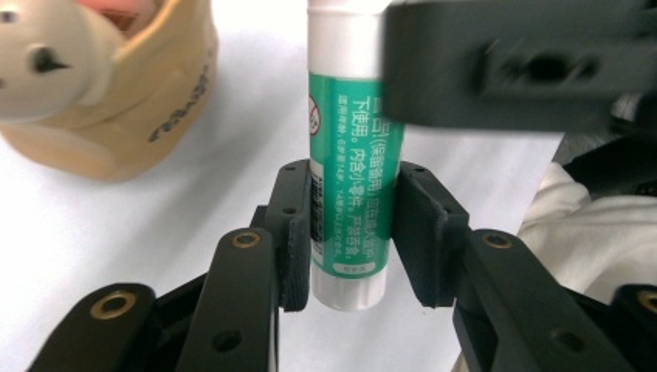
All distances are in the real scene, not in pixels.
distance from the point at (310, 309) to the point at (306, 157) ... 0.073 m
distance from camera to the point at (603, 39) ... 0.051 m
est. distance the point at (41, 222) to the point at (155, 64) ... 0.094 m
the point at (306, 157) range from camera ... 0.168 m
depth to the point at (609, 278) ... 0.218 m
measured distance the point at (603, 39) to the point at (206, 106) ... 0.145 m
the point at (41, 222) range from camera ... 0.131 m
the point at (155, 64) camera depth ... 0.087 m
